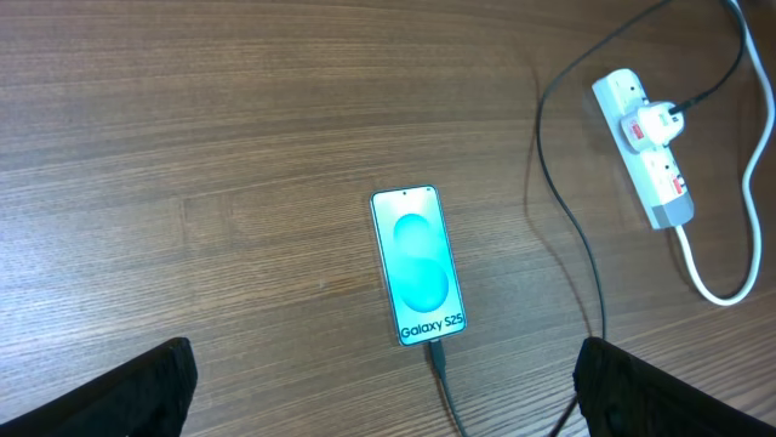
In the direction the gripper is pointing, how far off is the phone, in inches? A rough figure will do. Number only. -> 10
What direction, left or right, puts the gripper in line with the phone? -> right
